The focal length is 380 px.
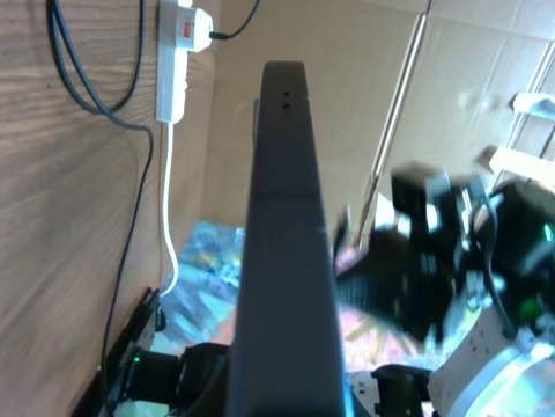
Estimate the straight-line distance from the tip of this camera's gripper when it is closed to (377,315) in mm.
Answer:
224

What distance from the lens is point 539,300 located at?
0.332 meters

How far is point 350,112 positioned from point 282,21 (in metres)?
0.262

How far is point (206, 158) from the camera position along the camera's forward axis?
0.975 m

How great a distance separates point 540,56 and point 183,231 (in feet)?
2.993

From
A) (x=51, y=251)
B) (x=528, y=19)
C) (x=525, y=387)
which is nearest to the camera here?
(x=51, y=251)

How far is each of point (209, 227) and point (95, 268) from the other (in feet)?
2.190

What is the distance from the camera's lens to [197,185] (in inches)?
35.88

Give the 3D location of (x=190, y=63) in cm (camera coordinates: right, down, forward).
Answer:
(-15.0, -25.1, 65.1)

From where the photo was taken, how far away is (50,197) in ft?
1.008

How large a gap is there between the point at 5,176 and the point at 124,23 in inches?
8.22

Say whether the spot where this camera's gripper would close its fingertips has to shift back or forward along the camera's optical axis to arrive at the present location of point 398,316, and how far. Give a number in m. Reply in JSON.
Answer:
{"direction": "forward", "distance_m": 0.204}

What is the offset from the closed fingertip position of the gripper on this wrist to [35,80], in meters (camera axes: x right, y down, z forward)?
(-0.169, -0.122, 0.167)

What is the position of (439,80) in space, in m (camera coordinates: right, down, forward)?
(0.387, -0.304, 0.881)

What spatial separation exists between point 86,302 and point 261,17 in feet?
2.301

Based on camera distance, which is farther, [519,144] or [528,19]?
[519,144]

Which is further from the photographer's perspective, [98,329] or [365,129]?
[365,129]

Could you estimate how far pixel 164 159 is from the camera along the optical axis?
23.63 inches

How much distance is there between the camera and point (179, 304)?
1.191 metres

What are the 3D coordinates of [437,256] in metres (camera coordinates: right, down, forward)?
(0.131, 0.039, 0.303)

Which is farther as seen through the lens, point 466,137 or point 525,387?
point 525,387

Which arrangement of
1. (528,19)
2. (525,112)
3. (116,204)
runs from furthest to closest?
1. (525,112)
2. (528,19)
3. (116,204)

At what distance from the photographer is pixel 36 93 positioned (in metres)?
0.266

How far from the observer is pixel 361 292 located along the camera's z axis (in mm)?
292

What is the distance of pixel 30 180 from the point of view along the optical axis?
0.278 meters

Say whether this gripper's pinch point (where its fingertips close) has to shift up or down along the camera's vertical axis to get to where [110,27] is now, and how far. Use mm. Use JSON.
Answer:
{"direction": "up", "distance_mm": 203}

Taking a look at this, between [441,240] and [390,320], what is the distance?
77 mm
